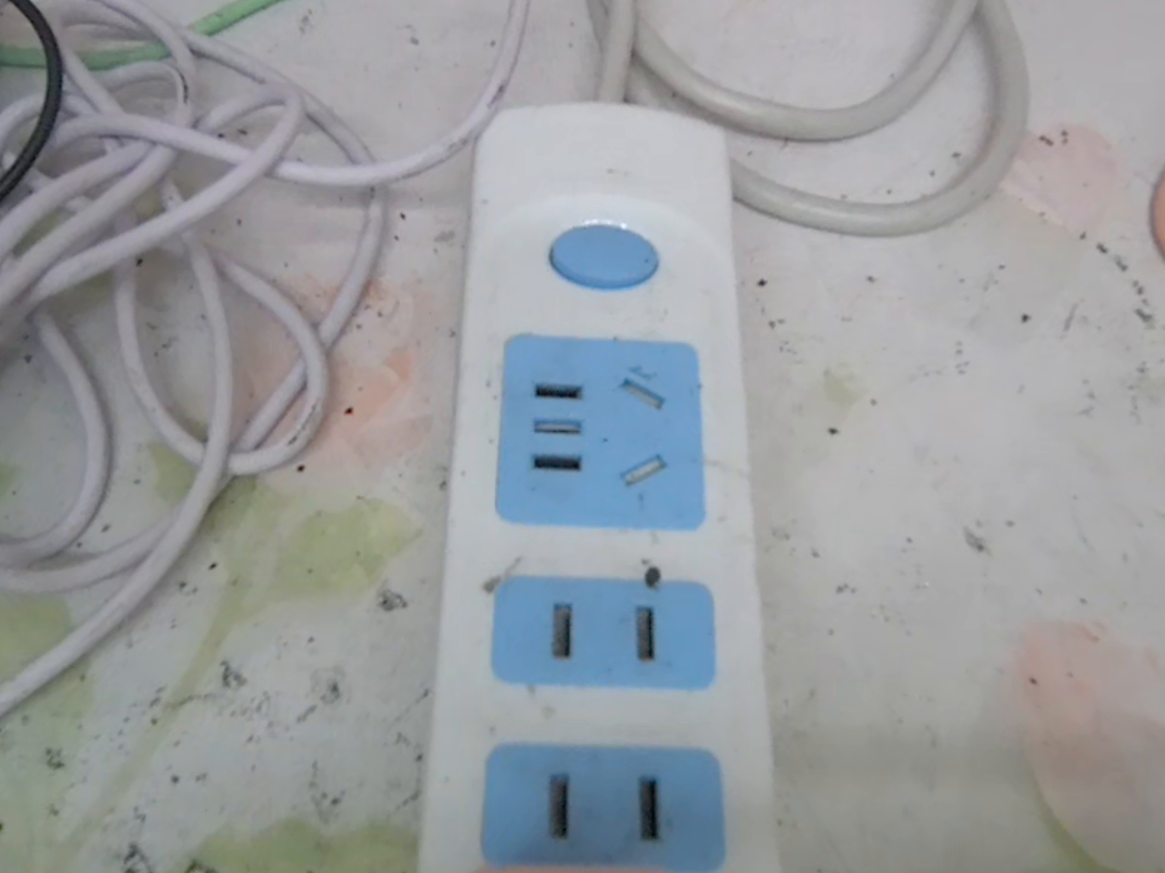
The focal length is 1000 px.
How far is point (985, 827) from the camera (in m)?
0.171
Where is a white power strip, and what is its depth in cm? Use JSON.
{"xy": [596, 760], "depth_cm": 14.4}
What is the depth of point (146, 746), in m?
0.168
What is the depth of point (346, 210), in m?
0.222
